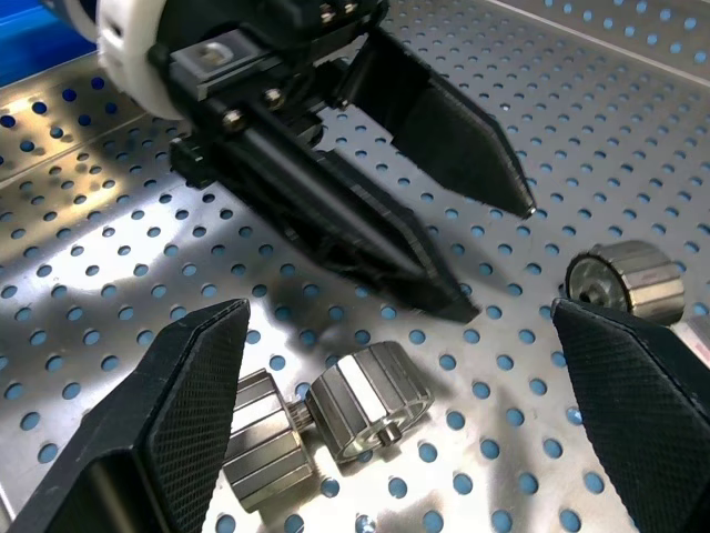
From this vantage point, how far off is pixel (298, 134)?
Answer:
~13.8 cm
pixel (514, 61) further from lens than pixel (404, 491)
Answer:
yep
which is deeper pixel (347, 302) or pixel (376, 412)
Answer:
pixel (347, 302)
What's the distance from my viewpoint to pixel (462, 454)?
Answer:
~14.4 cm
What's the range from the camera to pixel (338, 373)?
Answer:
~11.6 cm
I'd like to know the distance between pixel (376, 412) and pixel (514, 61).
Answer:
~25.8 cm
